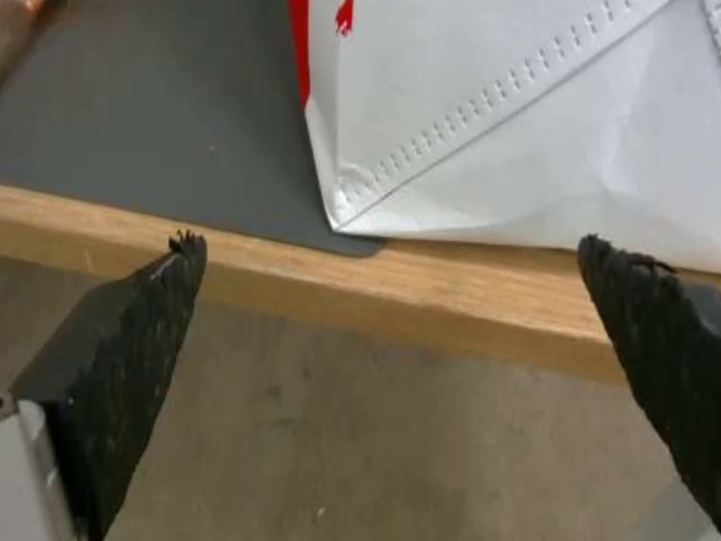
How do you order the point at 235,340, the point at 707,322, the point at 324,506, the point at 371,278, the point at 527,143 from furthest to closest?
the point at 235,340
the point at 324,506
the point at 371,278
the point at 527,143
the point at 707,322

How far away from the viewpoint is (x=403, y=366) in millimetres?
1073

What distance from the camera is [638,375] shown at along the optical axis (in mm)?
99

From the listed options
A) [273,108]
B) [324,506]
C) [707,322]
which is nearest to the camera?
[707,322]

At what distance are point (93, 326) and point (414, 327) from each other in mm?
134

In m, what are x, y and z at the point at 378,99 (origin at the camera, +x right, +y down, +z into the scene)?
(0.006, -0.046, 0.164)

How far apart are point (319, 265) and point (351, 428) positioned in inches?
32.63

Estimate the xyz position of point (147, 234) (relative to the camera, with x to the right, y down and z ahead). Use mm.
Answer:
(-92, -12, 195)

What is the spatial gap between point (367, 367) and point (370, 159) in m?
0.901

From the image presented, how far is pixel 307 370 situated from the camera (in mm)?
1034

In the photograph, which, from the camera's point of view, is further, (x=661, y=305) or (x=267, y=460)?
(x=267, y=460)

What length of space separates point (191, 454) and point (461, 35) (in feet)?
3.015

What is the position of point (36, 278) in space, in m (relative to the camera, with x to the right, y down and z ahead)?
(-0.776, 0.015, 1.081)

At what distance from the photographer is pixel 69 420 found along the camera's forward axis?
0.227ft

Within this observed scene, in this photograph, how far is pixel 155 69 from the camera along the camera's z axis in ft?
0.827

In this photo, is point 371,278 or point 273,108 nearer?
point 371,278

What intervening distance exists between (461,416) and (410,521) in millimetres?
217

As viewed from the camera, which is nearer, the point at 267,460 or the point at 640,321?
the point at 640,321

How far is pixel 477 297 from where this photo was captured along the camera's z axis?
0.625 ft

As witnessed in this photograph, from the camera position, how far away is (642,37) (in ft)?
0.455

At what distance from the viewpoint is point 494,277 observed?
0.642 ft

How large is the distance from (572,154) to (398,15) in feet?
0.237

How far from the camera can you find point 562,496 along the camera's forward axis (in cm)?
98.1
